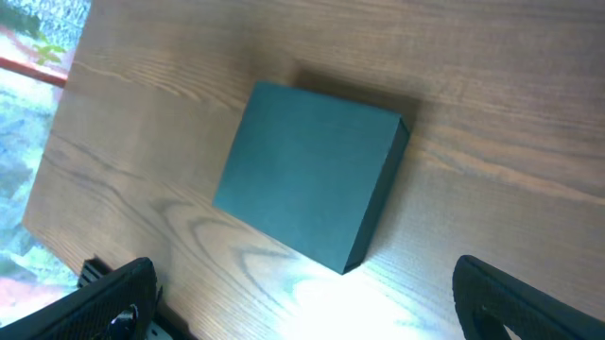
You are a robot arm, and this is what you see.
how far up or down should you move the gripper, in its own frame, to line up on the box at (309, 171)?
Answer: 3 inches down
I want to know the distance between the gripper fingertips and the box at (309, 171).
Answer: 10 inches
